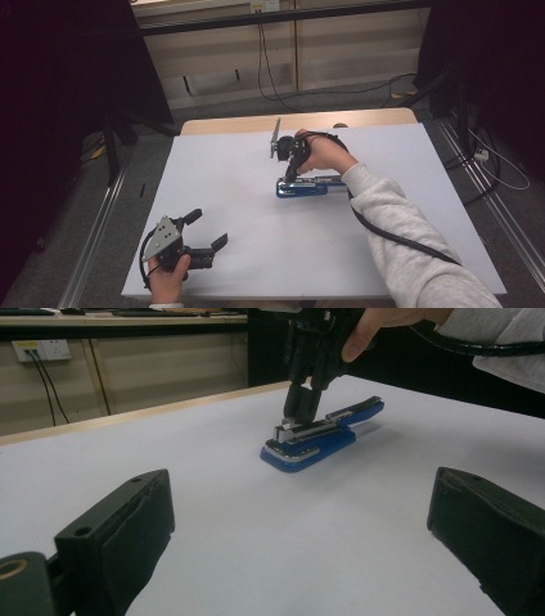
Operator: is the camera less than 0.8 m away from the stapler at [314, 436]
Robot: Yes.
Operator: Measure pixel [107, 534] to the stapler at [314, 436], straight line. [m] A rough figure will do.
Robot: 0.29
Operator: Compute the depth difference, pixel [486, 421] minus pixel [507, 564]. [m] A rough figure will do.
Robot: 0.41
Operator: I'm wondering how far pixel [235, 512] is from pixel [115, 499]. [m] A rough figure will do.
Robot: 0.18
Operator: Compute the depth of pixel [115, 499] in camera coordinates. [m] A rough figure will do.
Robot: 0.07
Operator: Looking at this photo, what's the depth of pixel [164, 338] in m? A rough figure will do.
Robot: 1.36
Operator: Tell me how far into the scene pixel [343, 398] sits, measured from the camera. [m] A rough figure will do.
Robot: 0.54
